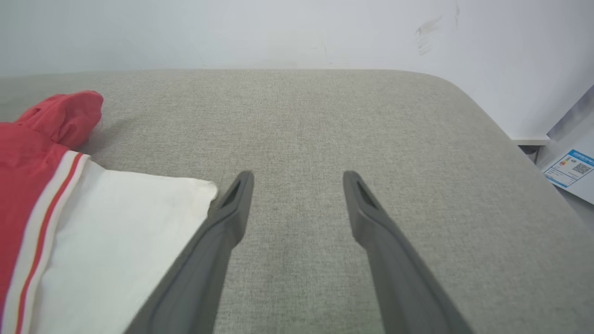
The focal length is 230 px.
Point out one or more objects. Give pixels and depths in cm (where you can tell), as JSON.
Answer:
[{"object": "blue-and-white printed sheet", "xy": [568, 169]}, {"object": "white wall", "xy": [279, 32], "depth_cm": 46.1}]

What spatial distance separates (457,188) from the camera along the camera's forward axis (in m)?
0.199

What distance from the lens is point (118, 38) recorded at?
460 mm

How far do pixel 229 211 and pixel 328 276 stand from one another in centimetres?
9.6

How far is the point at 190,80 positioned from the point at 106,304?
283 millimetres

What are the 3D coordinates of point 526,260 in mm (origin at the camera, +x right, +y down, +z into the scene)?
(171, 71, 159)

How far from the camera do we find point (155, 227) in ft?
0.529

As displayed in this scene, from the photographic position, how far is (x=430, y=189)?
0.196 m

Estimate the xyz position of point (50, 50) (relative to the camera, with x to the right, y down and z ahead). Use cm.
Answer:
(-54.7, -25.5, 46.9)

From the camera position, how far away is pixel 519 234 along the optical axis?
17.3 cm

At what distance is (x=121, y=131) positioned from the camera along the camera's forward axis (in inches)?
9.01

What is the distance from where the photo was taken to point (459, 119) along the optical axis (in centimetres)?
27.5

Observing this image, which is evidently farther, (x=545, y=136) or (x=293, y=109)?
(x=545, y=136)

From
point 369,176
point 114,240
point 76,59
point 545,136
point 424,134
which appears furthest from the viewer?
point 545,136

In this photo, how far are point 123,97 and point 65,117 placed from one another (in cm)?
10.2

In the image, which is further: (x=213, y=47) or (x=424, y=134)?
(x=213, y=47)

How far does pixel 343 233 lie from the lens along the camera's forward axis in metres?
0.166

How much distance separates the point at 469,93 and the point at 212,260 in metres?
0.714
